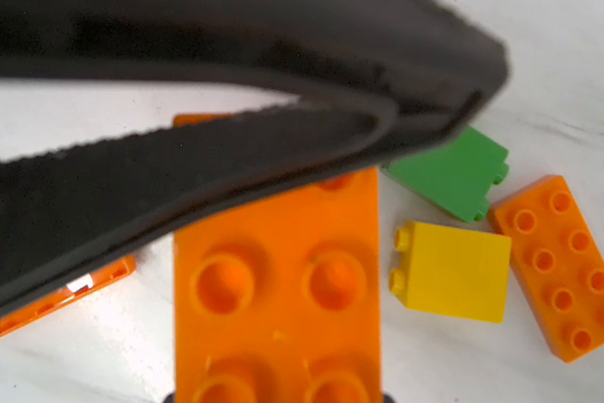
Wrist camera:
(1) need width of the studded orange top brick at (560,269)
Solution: It measures about 3.4 cm.
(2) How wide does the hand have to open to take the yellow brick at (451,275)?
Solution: 4.2 cm
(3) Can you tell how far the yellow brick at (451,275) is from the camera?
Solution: About 19.5 cm.
